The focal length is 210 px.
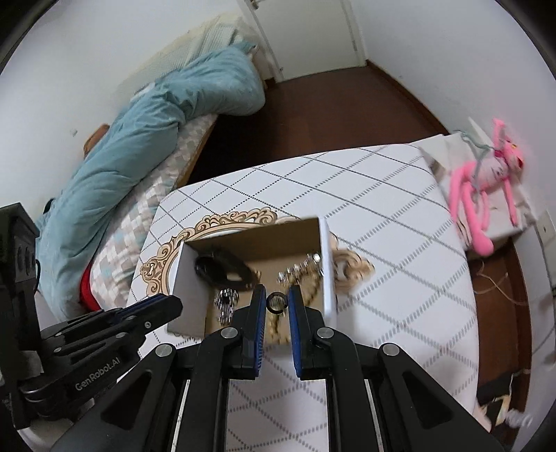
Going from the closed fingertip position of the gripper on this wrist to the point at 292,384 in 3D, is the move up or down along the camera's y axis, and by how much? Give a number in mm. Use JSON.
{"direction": "down", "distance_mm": 126}

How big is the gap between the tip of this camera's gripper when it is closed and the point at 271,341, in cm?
12.5

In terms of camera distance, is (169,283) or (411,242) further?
(169,283)

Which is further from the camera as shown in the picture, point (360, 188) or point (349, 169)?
point (349, 169)

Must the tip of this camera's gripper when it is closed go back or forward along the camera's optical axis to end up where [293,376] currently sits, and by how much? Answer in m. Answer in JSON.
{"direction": "forward", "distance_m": 0.070}

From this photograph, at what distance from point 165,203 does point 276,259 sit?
333 millimetres

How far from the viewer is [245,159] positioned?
1190 millimetres

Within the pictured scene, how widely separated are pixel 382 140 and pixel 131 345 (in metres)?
1.171

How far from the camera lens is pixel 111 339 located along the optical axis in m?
0.080

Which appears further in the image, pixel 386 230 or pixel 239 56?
pixel 239 56

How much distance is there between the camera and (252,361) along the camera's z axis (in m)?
0.063

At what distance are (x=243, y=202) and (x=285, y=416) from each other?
0.320m

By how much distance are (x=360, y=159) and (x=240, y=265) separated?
25.1 centimetres

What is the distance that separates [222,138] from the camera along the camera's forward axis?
143.3cm

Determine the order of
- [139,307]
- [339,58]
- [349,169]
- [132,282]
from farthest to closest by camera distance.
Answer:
[339,58] → [132,282] → [349,169] → [139,307]

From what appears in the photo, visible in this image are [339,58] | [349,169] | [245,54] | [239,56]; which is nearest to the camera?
[349,169]

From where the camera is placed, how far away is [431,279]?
195mm

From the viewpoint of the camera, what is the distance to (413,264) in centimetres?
21.3

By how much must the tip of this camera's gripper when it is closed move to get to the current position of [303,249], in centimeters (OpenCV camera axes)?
(3.2, -2.1, 13.1)

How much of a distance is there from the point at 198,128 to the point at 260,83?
809 millimetres

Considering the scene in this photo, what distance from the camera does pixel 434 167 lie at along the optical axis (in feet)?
1.083

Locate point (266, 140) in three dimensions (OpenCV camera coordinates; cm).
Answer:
(-6.4, -58.9, 122.5)

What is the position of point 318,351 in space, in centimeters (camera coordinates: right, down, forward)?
(1.5, 4.2, 6.9)

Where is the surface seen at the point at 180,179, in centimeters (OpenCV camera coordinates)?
(-28.4, -16.9, 57.8)

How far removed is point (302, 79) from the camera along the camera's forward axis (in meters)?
1.642

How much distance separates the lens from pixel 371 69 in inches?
55.09

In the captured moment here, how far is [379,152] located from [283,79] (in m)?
2.002
